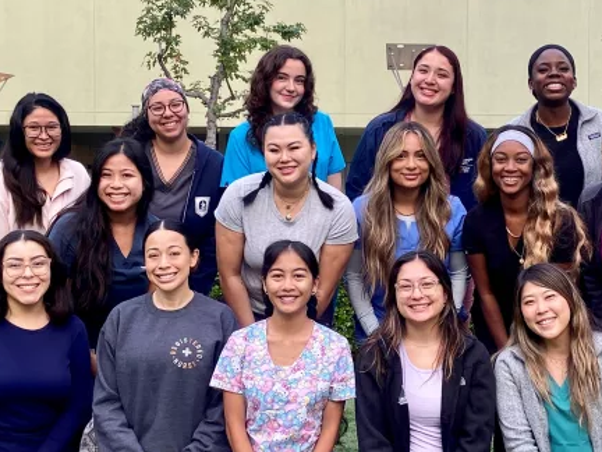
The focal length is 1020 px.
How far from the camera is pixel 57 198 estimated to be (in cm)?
496

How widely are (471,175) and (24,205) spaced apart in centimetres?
208

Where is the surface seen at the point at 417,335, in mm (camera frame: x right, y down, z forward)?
(466, 439, 4061)

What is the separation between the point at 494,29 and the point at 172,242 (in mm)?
25338

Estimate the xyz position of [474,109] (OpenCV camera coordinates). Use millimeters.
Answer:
(4937, -3325, 28734)

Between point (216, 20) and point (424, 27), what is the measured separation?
571 cm

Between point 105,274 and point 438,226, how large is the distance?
4.78ft

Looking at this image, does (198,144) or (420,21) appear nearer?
(198,144)

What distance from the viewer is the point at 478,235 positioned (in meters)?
4.31

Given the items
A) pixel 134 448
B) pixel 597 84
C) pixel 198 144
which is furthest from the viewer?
pixel 597 84

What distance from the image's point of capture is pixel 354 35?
28649 mm

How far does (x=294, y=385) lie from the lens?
3.98 m

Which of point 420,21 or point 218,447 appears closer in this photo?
point 218,447

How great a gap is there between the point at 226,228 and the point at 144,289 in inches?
20.4

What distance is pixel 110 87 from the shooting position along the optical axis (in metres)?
29.5

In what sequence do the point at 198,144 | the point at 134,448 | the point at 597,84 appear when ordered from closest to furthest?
the point at 134,448, the point at 198,144, the point at 597,84

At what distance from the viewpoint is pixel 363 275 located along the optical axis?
15.0 ft

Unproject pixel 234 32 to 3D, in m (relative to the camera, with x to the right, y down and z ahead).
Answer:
(-1.27, -3.79, 20.39)

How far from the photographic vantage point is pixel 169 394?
162 inches

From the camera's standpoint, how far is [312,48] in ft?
93.9

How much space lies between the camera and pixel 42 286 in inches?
167

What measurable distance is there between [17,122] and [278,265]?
1633 mm
